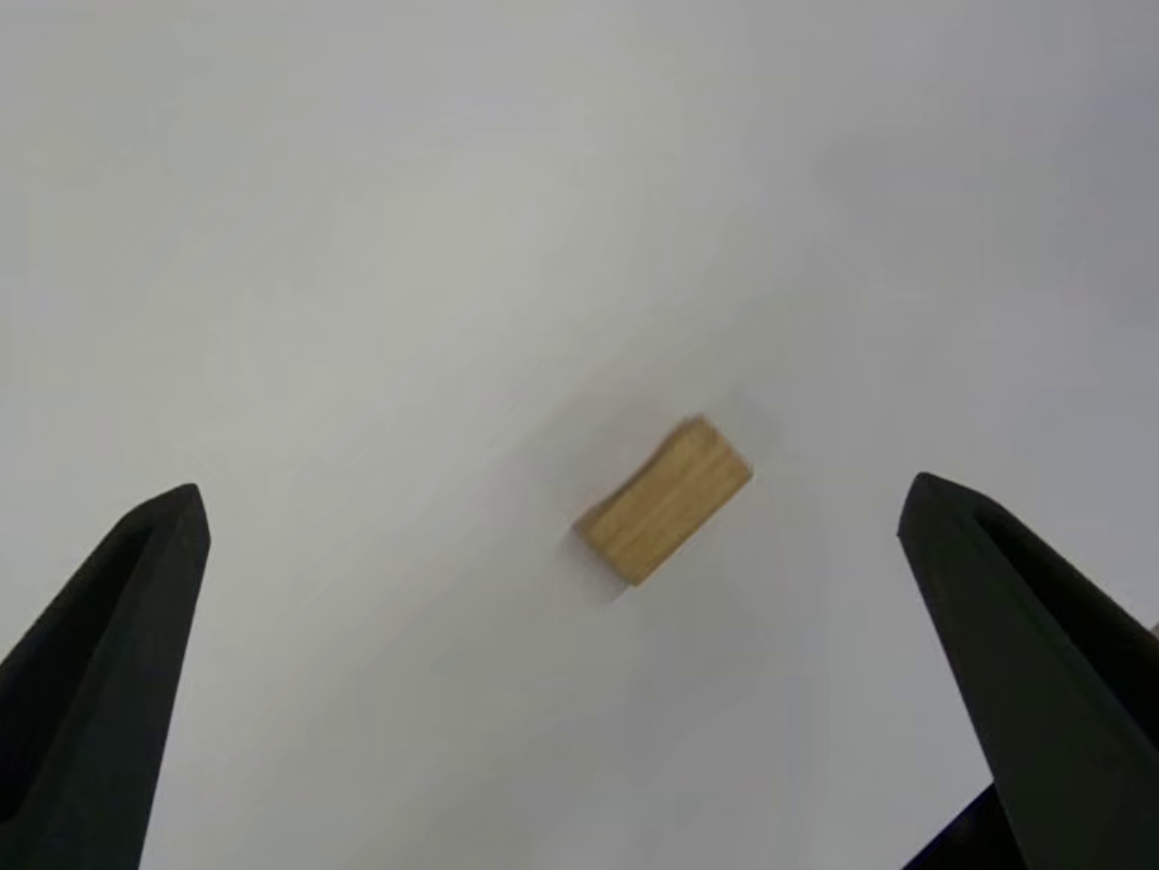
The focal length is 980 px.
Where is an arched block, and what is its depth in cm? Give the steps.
Position in the image: (661, 500)
Opposite edges: (598, 562), (728, 440)
Size in pixels = sqrt((728 - 598)**2 + (562 - 440)**2) = 178 px
Physical size ~ 6.2 cm
Depth = focal length * physical size / size in pixels = 980 * 6.2 / 178 = 34.1 cm
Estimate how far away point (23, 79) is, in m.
0.34
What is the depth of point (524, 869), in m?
0.39
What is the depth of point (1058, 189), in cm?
37.4
